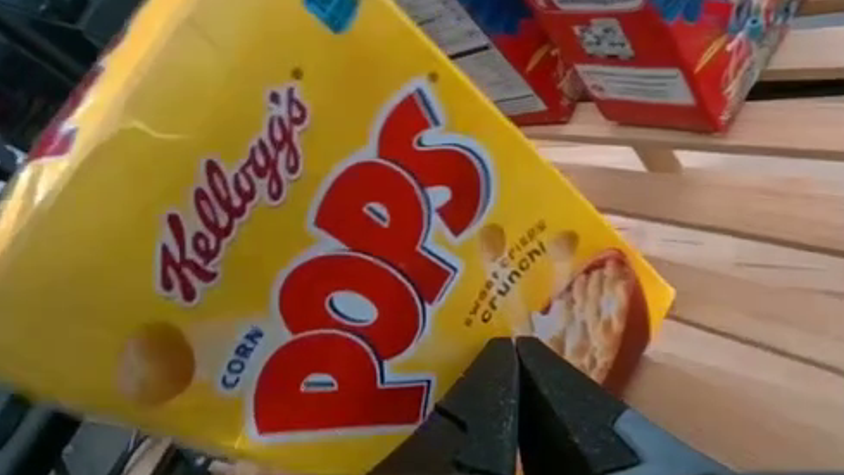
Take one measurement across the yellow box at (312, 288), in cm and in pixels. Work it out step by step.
Physical size: about 7.0 cm
Edges: (189, 448), (471, 84)
Apparent size = sqrt((471 - 189)^2 + (448 - 84)^2) = 460 px
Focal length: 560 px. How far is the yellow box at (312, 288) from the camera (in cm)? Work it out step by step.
Depth = focal length * physical size / apparent size = 560 * 7.0 / 460 = 8.5 cm
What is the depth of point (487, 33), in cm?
17.0
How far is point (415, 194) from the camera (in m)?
0.091
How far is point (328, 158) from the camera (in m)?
0.082
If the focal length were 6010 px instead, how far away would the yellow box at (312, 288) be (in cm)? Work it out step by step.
Depth = focal length * physical size / apparent size = 6010 * 7.0 / 460 = 91.5 cm
